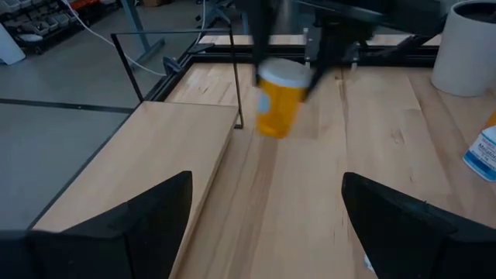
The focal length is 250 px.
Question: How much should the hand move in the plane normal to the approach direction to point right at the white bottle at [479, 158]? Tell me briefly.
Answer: The gripper should go 31.0 cm right and 8.5 cm down.

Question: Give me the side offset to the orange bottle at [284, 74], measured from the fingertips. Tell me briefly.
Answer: For the orange bottle at [284, 74]: 2.0 cm right.

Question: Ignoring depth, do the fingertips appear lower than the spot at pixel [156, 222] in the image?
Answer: No.

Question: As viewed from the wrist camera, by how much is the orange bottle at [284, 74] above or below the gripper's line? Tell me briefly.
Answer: A correction of 3.6 cm up.

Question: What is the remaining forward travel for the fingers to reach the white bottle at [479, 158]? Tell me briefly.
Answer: The white bottle at [479, 158]: 22.3 cm.

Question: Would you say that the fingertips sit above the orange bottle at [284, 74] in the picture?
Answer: No.

